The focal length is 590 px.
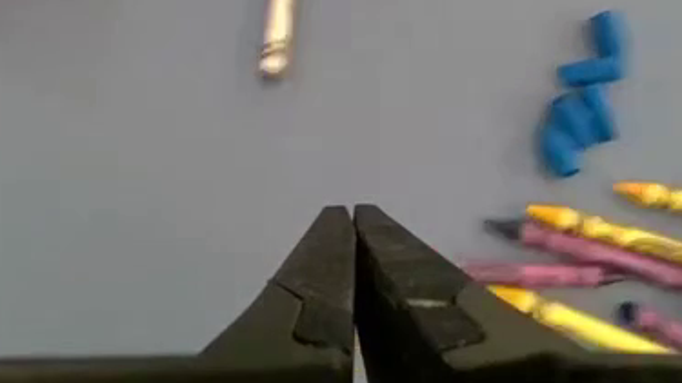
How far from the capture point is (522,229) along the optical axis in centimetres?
23.9

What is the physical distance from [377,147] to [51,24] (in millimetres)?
137

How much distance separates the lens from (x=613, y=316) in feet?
0.81

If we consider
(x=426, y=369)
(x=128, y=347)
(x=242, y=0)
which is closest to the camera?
(x=426, y=369)

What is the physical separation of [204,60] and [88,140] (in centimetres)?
5.4

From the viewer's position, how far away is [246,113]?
22.8 centimetres

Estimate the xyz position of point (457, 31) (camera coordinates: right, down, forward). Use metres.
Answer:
(0.049, -0.069, 0.253)

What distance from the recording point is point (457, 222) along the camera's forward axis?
0.24m

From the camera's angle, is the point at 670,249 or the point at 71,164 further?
the point at 670,249

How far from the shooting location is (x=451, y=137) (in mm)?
245

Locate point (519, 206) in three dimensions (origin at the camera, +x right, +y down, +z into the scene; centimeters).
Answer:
(7.1, 0.5, 24.6)

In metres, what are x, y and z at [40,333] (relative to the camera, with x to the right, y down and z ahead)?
(-0.105, 0.049, 0.201)

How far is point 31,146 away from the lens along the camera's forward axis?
20.9cm

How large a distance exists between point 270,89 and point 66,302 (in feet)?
0.36

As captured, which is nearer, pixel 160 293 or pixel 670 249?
pixel 160 293

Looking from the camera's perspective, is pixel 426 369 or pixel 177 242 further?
pixel 177 242

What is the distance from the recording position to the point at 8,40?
0.21 metres

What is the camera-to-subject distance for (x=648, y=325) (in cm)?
24.3

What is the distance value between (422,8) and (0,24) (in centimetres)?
17.1

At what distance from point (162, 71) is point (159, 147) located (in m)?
0.03

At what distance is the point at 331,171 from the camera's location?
0.23 m

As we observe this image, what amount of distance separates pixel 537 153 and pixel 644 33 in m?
0.08

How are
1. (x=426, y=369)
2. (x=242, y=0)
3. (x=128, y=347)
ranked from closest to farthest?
(x=426, y=369) < (x=128, y=347) < (x=242, y=0)
